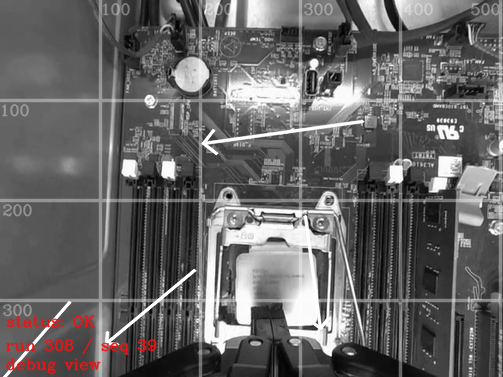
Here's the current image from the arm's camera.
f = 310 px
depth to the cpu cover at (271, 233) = 167 millimeters.
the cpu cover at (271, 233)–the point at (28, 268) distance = 107 millimeters.
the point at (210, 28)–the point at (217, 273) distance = 138 millimeters.
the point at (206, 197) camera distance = 175 millimeters.
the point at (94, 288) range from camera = 159 millimeters.
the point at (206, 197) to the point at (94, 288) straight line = 74 millimeters.
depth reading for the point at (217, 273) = 171 millimeters.
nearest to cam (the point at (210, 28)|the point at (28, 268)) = The point at (28, 268).
